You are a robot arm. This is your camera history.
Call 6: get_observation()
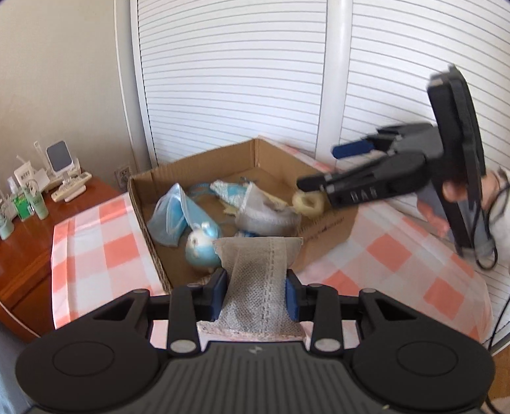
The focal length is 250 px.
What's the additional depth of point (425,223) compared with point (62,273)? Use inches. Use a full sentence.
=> Relative to the camera, point (425,223) is deeper than point (62,273) by 7.2 inches.
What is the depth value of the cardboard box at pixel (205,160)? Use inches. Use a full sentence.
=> Measured from the camera, the cardboard box at pixel (205,160) is 16.3 inches away.
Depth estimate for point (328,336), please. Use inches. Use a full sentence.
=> The range from the camera to point (328,336) is 2.4 inches.
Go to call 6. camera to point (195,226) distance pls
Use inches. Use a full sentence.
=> The camera's distance to point (195,226) comes out to 11.0 inches.
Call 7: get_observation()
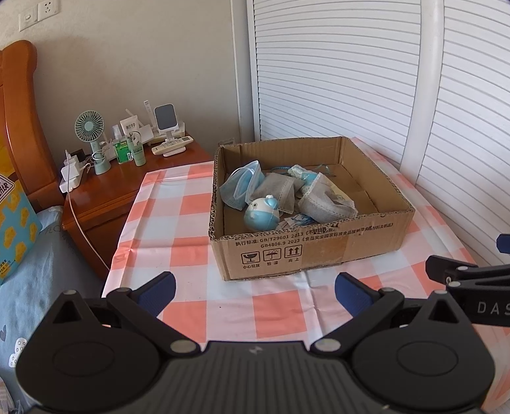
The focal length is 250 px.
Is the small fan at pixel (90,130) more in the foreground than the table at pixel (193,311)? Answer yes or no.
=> no
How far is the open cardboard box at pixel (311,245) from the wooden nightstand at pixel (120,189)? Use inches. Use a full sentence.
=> A string stretched from the open cardboard box at pixel (311,245) to the wooden nightstand at pixel (120,189) would measure 21.0 inches.
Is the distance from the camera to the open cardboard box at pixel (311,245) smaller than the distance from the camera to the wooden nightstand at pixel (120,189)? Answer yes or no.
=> yes
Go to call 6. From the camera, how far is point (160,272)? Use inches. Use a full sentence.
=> Measured from the camera, point (160,272) is 7.9 inches away.
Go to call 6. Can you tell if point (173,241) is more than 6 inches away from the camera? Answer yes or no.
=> yes
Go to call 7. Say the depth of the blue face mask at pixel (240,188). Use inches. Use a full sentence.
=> The depth at the blue face mask at pixel (240,188) is 14.1 inches.
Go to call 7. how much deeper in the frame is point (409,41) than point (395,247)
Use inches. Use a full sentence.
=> From the camera, point (409,41) is more distant than point (395,247) by 2.1 inches.
